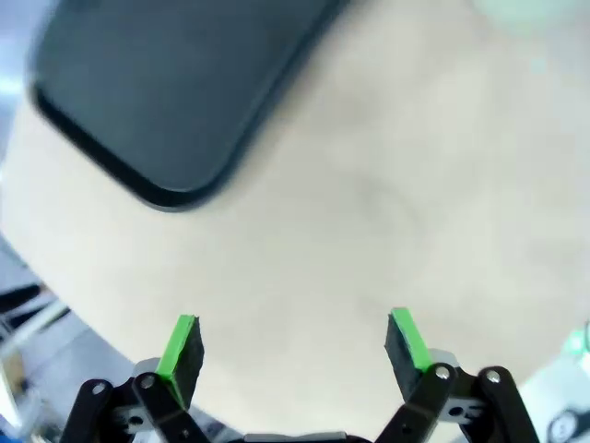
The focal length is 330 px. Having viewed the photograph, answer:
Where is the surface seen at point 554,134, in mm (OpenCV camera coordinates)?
(182, -65, 177)

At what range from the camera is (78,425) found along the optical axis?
66 mm

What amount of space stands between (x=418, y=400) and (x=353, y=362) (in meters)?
0.191

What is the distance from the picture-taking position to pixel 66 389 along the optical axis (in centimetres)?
157.3

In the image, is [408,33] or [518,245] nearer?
[408,33]

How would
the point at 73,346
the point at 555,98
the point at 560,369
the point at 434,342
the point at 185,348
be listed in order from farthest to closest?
the point at 73,346 > the point at 560,369 > the point at 434,342 > the point at 555,98 > the point at 185,348

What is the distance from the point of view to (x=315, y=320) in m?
0.253

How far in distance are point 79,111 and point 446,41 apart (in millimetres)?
298

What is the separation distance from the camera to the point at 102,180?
25.8 cm

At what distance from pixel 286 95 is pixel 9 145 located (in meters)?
0.333

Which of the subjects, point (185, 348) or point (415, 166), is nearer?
point (185, 348)

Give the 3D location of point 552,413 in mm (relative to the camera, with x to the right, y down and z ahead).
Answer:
(347, 251, 298)

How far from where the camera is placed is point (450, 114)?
0.192 meters

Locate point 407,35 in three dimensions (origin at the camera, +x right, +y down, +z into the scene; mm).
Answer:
(73, -124, 183)

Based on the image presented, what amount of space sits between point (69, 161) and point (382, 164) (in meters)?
0.276

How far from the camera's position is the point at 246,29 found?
0.199 m

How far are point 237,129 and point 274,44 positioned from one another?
0.064 m

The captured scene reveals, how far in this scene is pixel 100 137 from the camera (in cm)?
24.5

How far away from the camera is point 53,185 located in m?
0.274

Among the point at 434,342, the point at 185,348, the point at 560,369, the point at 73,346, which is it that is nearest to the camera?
the point at 185,348

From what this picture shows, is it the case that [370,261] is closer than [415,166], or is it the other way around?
[415,166]

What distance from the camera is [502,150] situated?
0.190 m

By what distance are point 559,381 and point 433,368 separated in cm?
43.3
